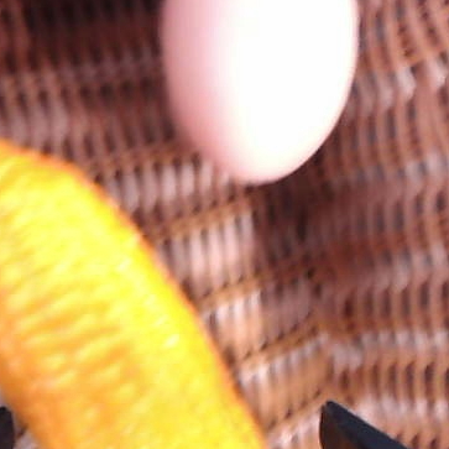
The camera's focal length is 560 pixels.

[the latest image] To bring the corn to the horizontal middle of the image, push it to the right.
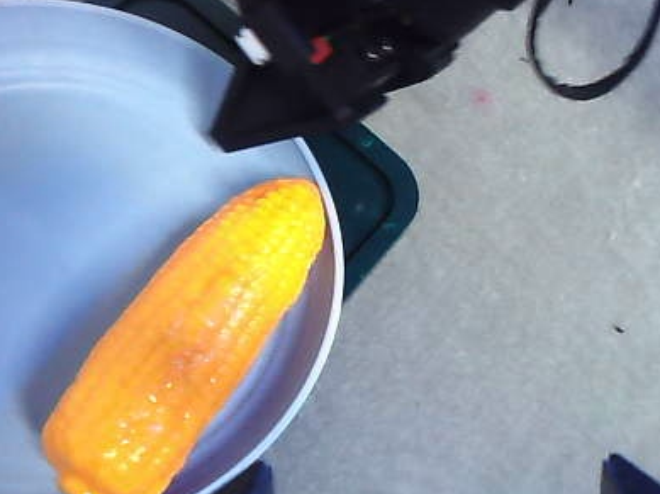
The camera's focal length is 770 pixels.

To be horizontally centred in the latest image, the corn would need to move right.
